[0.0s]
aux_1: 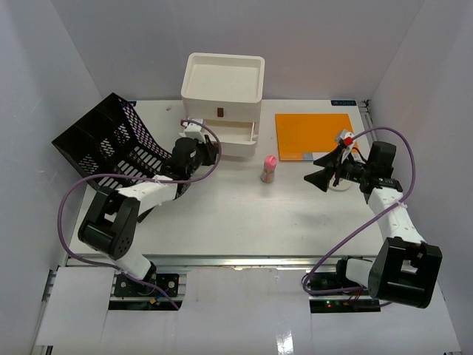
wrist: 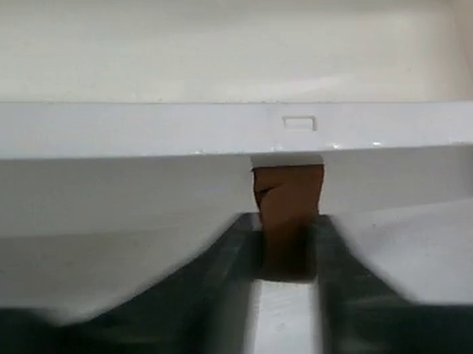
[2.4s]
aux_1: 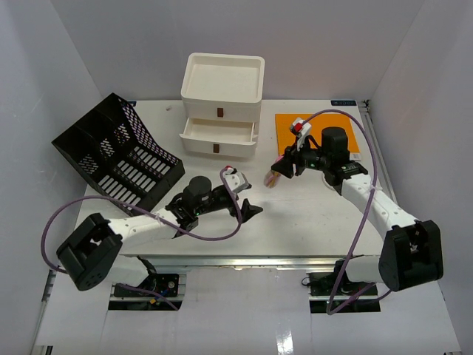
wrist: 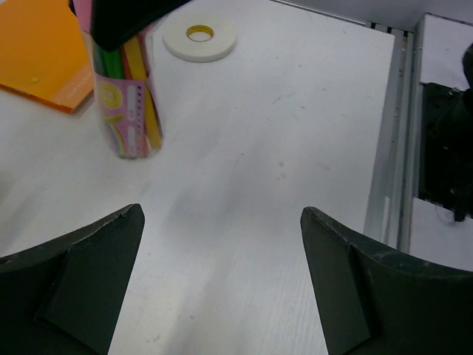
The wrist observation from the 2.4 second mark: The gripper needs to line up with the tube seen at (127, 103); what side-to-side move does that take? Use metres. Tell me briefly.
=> Measured left/right from the fingertips, the tube seen at (127, 103) sits 0.065m left.
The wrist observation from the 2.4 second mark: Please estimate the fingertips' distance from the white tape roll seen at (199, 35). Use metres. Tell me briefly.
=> The white tape roll seen at (199, 35) sits 0.391m from the gripper's fingertips.
